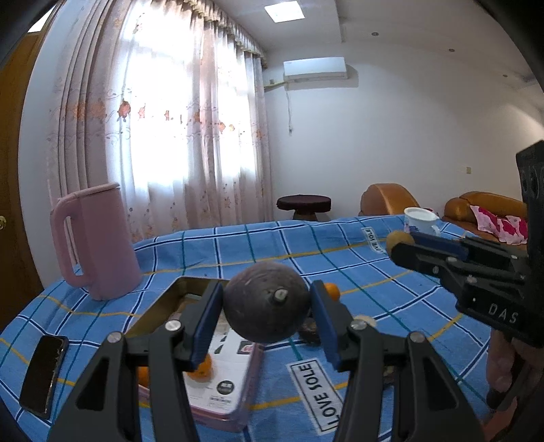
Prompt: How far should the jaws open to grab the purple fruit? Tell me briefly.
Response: Somewhere near 48 mm.

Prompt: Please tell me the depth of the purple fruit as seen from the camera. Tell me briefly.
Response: Maybe 96 mm.

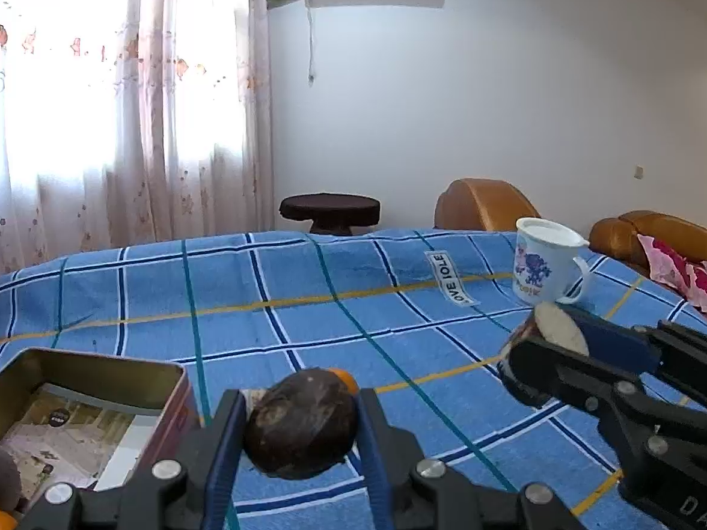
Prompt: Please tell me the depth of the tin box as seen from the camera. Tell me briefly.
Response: Maybe 223 mm.

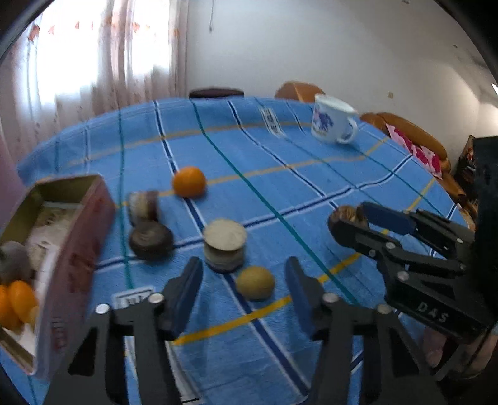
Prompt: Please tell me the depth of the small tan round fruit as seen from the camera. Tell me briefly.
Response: Maybe 122 mm.

